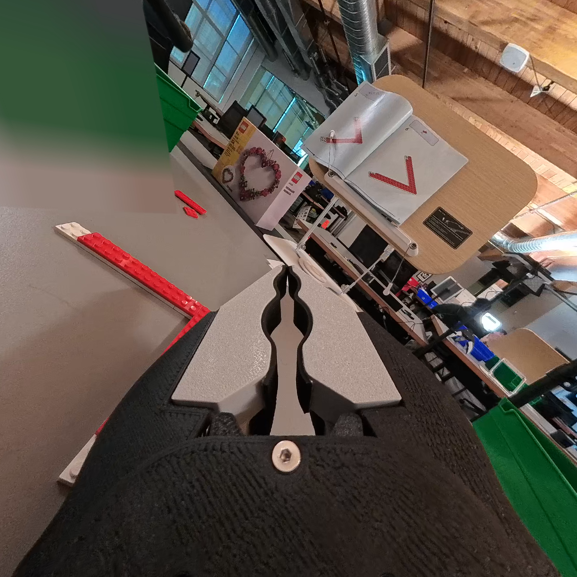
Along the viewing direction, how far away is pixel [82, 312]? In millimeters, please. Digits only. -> 143
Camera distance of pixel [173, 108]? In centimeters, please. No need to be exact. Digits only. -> 41
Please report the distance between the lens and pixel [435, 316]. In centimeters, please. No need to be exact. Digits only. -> 198
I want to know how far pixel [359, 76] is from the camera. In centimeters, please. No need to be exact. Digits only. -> 399
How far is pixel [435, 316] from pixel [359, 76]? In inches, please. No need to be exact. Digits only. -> 167
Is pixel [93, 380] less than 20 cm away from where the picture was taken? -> yes
